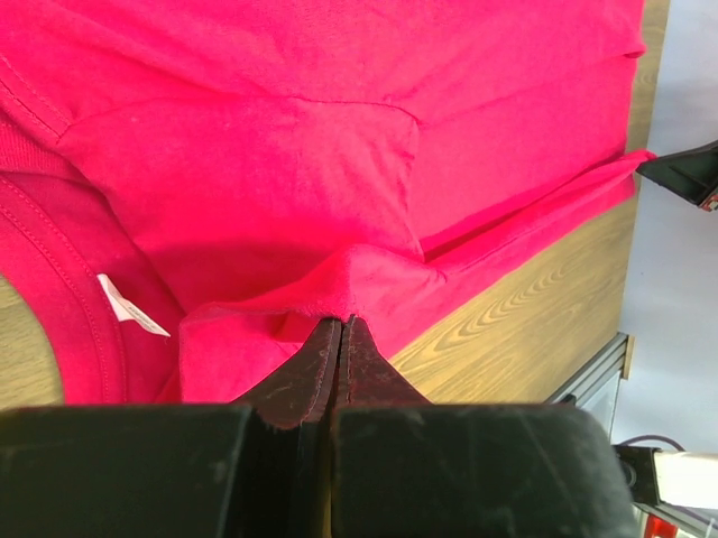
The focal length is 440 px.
Could you estimate how far point <274, 163> is from the camera?
(A) 29 in
(B) 17 in
(C) 9 in
(D) 5 in
(C)

With point <534, 72> as zero, what's the depth of point <616, 317>?
(A) 9 in
(B) 13 in
(B)

How distant is point <692, 327> from point <84, 334>?
(A) 33 in
(B) 57 in
(A)

